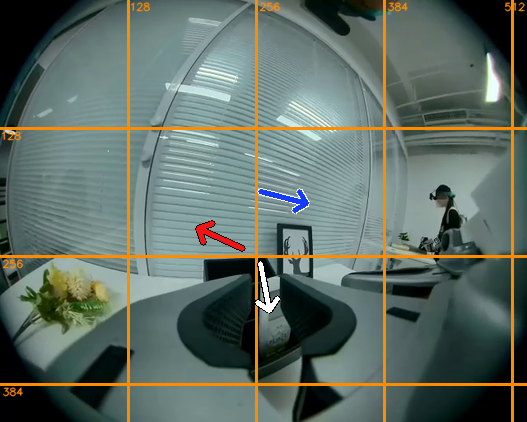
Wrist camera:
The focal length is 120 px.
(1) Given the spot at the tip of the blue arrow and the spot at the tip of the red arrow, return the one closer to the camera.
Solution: the spot at the tip of the red arrow
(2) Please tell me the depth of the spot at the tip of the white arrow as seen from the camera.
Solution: roughly 14 cm
